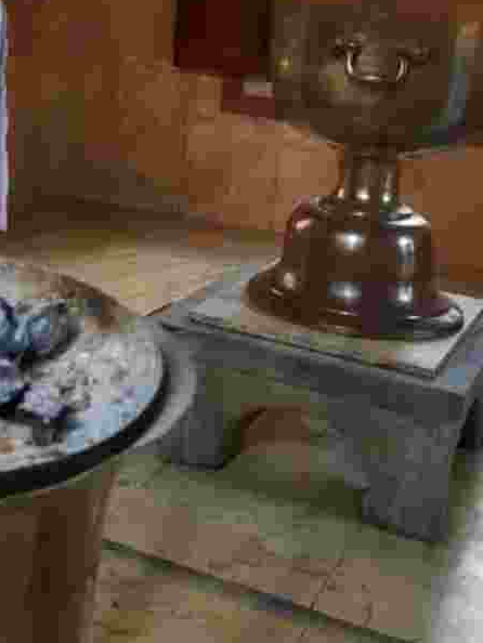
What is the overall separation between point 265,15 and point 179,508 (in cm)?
269

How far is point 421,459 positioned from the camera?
2.20 metres

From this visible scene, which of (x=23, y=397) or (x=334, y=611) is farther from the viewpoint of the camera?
(x=334, y=611)

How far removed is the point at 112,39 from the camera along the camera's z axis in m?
4.72

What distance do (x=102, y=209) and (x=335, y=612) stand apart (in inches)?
129

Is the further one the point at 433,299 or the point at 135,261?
the point at 135,261

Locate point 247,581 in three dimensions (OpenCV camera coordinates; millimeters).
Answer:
(6, 504, 2051)

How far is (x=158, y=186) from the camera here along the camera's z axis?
4.88 meters

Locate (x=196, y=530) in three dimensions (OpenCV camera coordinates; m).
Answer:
(-0.10, 0.44, 2.21)

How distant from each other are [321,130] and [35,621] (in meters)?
1.60

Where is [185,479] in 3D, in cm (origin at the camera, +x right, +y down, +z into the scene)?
(-14, 37, 242)

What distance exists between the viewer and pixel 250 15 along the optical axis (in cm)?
427

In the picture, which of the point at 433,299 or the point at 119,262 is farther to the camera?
the point at 119,262

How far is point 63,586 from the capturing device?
3.19 ft

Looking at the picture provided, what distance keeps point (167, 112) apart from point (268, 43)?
67 centimetres

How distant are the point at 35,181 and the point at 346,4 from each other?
10.3ft

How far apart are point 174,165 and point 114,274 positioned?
1.12 metres

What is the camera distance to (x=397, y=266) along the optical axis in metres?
2.41

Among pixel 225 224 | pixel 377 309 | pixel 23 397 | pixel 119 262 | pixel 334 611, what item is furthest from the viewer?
pixel 225 224

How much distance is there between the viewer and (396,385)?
2.16 meters

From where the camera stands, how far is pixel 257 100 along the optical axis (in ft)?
15.0

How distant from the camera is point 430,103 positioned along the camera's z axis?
218 centimetres

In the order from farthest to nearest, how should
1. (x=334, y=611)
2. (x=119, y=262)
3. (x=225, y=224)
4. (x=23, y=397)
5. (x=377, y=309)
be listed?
1. (x=225, y=224)
2. (x=119, y=262)
3. (x=377, y=309)
4. (x=334, y=611)
5. (x=23, y=397)
